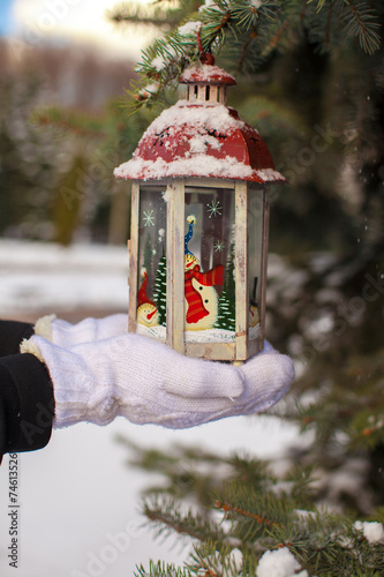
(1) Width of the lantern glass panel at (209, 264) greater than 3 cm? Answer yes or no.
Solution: Yes.
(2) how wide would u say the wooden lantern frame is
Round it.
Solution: Around 12 cm.
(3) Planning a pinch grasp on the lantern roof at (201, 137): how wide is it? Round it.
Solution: Around 13 cm.
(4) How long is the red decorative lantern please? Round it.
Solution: Around 26 cm.
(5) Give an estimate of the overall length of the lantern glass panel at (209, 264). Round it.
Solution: Around 14 cm.
